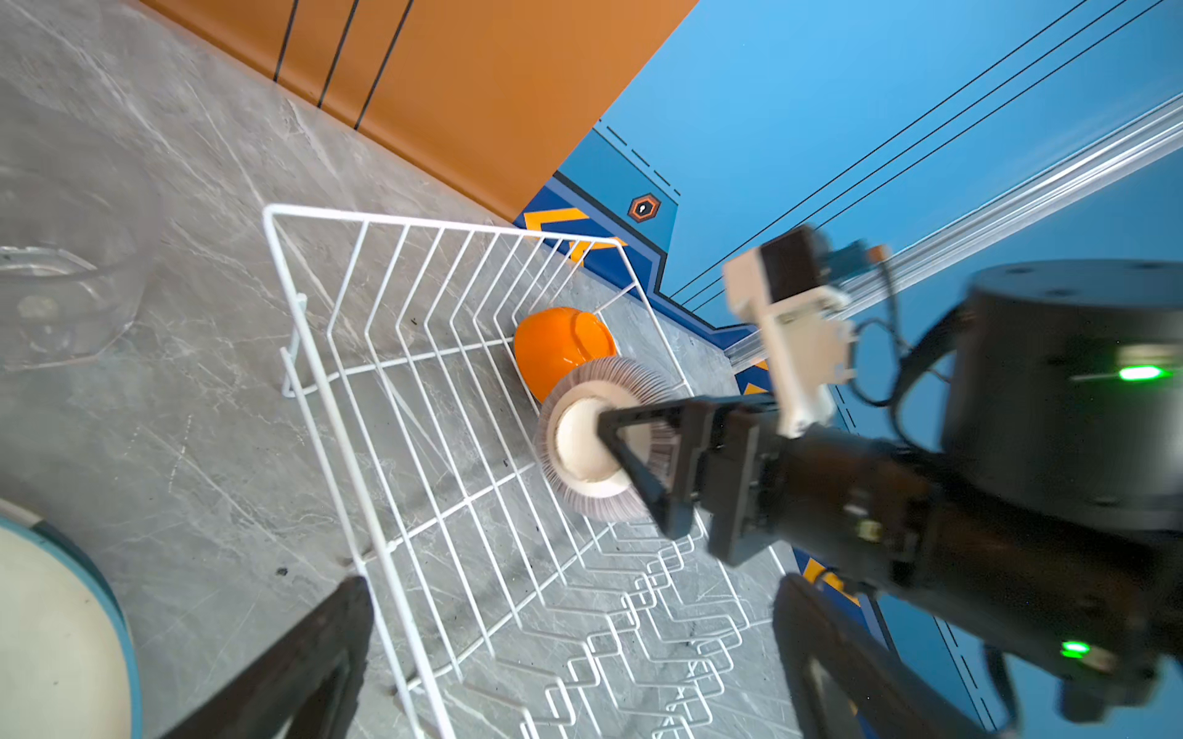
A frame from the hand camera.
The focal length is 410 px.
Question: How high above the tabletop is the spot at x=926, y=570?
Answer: Its height is 26.5 cm.

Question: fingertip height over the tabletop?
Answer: I'd estimate 22.2 cm.

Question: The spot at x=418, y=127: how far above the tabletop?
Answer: Its height is 2.1 cm.

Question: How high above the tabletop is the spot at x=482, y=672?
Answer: Its height is 0.0 cm.

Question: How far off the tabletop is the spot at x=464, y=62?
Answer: It's 10.7 cm up.

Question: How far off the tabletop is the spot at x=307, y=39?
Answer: It's 3.4 cm up.

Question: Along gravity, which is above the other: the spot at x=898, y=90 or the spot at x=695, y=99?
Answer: The spot at x=898, y=90 is higher.

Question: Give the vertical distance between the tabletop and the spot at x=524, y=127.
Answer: Its height is 9.3 cm.

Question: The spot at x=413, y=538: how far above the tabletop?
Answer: Its height is 0.0 cm.

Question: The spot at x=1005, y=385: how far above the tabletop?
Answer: It's 31.0 cm up.

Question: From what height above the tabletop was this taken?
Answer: It's 30.1 cm up.

